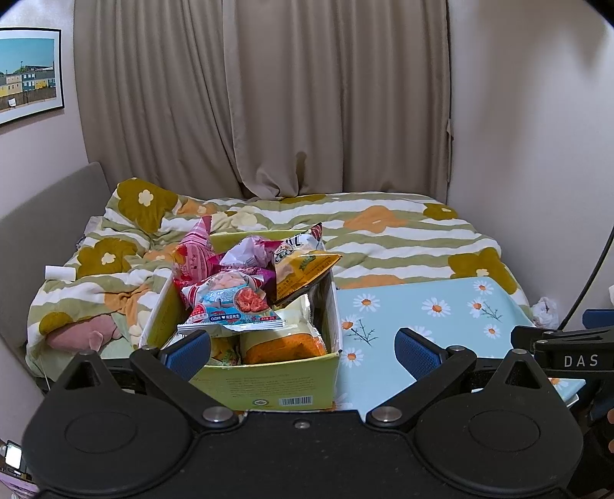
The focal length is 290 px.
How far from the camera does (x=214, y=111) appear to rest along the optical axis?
127.9 centimetres

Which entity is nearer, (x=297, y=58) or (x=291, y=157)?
(x=297, y=58)

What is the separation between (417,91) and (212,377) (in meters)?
1.65

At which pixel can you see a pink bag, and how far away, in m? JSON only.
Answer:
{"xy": [196, 253], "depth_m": 0.397}

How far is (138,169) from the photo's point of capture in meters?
1.42

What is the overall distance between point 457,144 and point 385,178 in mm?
490

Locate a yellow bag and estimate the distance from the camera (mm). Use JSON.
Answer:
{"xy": [303, 273], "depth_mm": 411}

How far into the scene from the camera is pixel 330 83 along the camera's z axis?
1267mm

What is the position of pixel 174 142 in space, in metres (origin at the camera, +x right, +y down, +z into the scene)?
(-0.720, -0.695, 1.389)

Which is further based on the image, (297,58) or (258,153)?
(258,153)

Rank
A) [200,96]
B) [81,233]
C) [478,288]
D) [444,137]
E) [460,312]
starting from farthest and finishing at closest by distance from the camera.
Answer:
1. [444,137]
2. [200,96]
3. [81,233]
4. [478,288]
5. [460,312]

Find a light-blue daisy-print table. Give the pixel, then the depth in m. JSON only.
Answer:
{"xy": [441, 319], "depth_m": 0.498}

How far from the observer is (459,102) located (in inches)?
47.90

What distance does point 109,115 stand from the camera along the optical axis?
119.5cm

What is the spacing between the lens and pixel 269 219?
50.75 inches

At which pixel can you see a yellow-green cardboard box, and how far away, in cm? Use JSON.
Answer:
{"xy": [269, 388], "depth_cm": 31.6}

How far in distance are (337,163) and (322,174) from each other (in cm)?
10.7

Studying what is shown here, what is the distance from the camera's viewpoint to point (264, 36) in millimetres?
1076

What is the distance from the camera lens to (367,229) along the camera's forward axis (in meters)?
1.16

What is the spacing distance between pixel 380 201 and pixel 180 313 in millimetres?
1159

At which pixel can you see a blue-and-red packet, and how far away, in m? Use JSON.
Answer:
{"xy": [230, 307], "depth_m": 0.311}

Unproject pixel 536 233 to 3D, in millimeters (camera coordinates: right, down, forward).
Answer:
(951, -133, 871)
